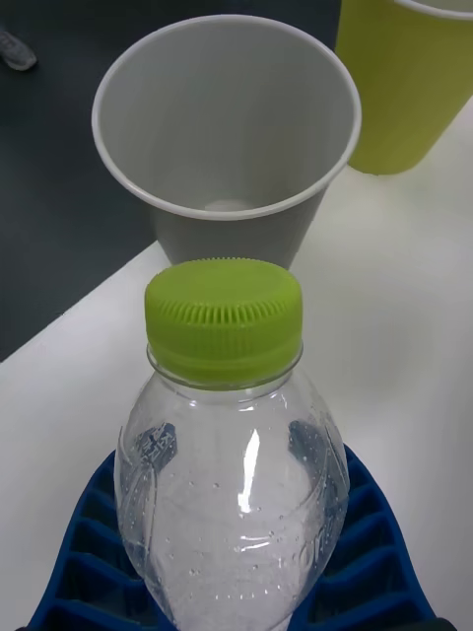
Q: The point at (380,315) and the point at (227,229): which one is nearer to the camera? Reply in plain English.
A: The point at (227,229).
Q: Compared with the point at (16,186), is the point at (367,41) farther from the camera? Yes or no?
A: no
Q: Q: distance between the point at (367,41) and the point at (251,71), in cm? A rough figure will do. Reply in plain English.
A: It comes to 13 cm.
Q: What's the spatial distance between the point at (213,219) and the point at (115,190), in cm? A rough figure will do. Reply in plain English.
A: Somewhere around 125 cm.
